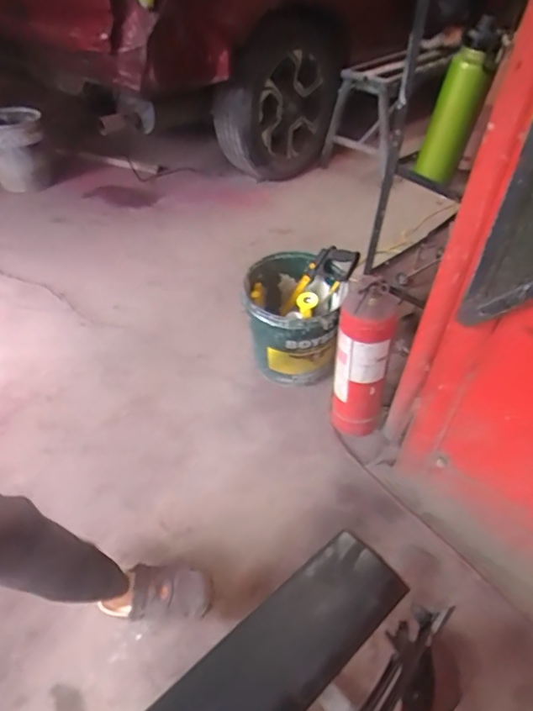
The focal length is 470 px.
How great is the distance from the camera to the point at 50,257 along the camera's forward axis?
1999 millimetres

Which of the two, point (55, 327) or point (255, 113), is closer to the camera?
point (55, 327)

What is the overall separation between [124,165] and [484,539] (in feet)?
6.940

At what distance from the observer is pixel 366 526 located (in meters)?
1.151

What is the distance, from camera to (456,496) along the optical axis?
1086 mm

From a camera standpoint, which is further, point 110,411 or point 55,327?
point 55,327

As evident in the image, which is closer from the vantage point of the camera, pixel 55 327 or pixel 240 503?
pixel 240 503

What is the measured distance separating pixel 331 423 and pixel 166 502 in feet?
1.590

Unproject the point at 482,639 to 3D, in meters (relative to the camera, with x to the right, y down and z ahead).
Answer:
(0.448, 0.591, 0.986)

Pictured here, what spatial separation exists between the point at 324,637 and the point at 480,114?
968 mm

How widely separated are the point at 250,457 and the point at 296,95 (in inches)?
64.26

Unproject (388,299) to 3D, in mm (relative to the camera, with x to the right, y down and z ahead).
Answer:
(285, -130, 1104)

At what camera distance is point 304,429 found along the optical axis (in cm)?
131.8

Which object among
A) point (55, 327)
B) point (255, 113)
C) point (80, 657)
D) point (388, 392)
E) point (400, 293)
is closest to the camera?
point (80, 657)

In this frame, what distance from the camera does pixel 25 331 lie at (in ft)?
5.359

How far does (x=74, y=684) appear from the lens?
0.908 metres

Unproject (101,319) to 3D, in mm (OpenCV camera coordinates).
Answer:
(-585, -126, 1681)

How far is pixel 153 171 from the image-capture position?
2345mm

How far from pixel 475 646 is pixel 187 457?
30.97 inches

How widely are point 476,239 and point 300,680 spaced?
75.0 centimetres

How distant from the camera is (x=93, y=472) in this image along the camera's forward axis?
1.249 metres

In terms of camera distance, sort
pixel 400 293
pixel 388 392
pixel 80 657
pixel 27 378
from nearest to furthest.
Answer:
pixel 80 657 < pixel 400 293 < pixel 388 392 < pixel 27 378

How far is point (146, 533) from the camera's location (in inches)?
44.56
